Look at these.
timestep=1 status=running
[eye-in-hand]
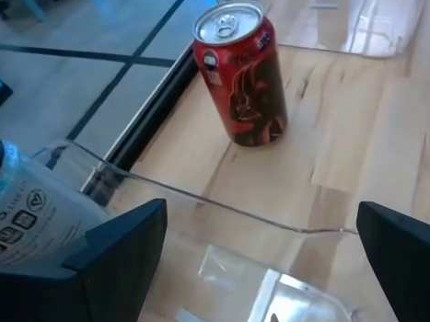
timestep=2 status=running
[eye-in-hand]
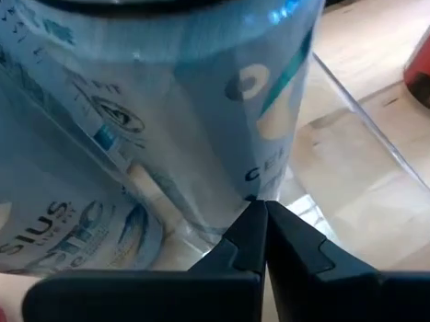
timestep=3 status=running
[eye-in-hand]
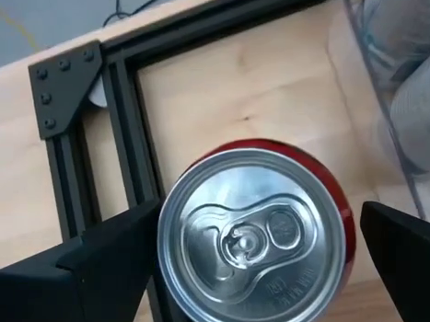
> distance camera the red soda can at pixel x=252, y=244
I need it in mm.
roughly 86 mm
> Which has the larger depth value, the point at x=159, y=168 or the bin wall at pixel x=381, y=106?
the point at x=159, y=168
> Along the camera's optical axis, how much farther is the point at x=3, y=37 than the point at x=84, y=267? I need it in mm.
roughly 1343 mm
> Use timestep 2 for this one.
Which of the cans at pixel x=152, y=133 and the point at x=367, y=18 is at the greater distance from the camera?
the point at x=367, y=18
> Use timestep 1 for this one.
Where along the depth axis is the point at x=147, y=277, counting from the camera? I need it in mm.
roughly 92 mm
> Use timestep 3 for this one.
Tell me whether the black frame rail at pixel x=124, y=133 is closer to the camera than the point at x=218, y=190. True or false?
false
